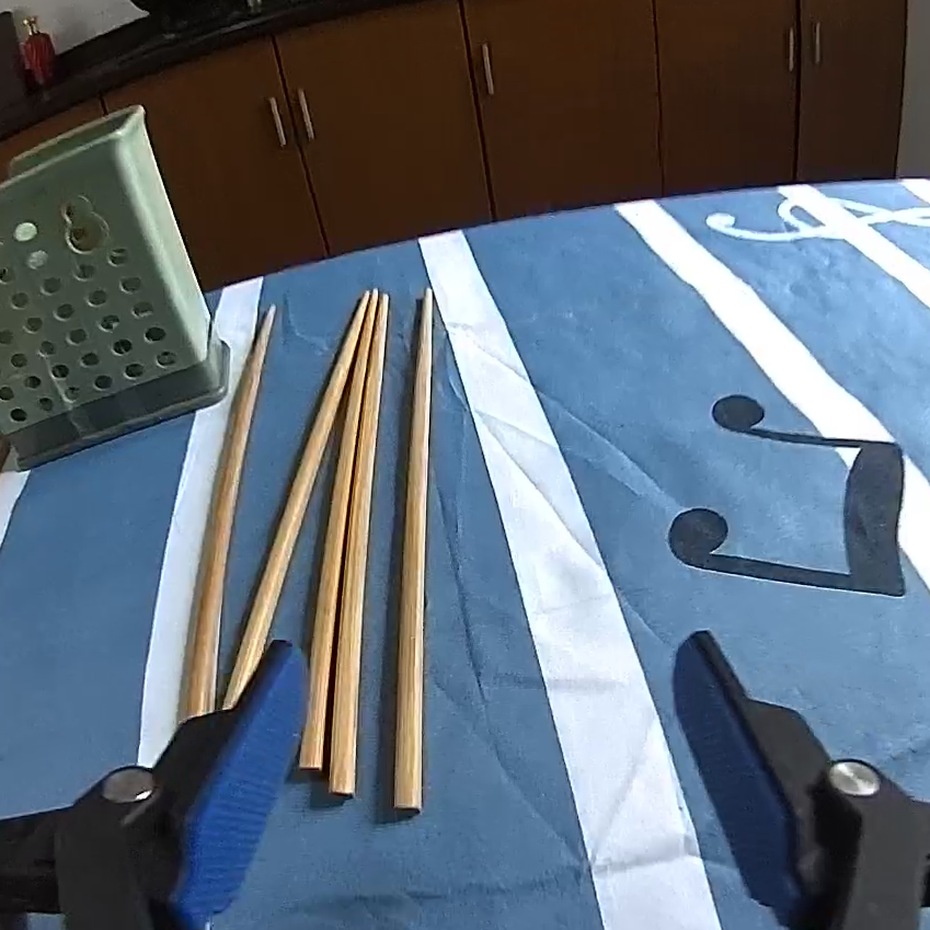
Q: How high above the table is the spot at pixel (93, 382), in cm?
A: 3.3
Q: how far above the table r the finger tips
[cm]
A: 6.2
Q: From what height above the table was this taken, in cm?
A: 17.8
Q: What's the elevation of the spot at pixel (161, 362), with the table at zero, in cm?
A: 3.0
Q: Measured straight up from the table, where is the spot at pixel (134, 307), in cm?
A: 6.3
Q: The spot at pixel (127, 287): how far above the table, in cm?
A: 7.4
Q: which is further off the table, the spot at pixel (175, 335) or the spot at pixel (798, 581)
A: spot at pixel (175, 335)
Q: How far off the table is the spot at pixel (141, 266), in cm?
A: 8.2
